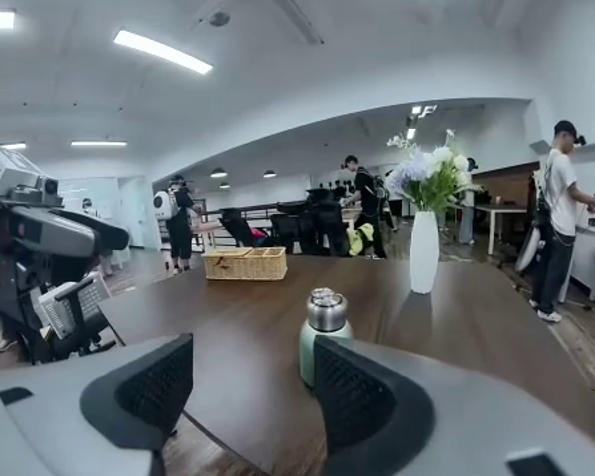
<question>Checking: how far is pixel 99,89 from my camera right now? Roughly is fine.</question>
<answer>Approx. 208 centimetres.</answer>
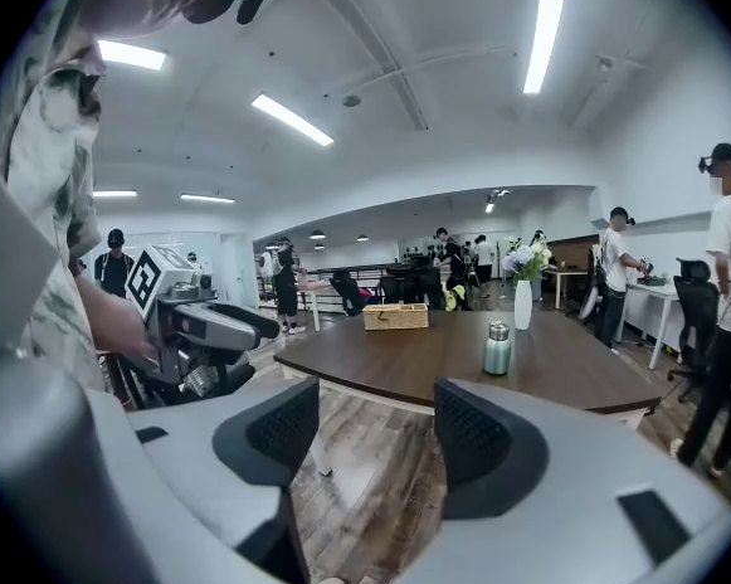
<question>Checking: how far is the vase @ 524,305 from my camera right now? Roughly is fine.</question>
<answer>Approx. 64 centimetres.</answer>
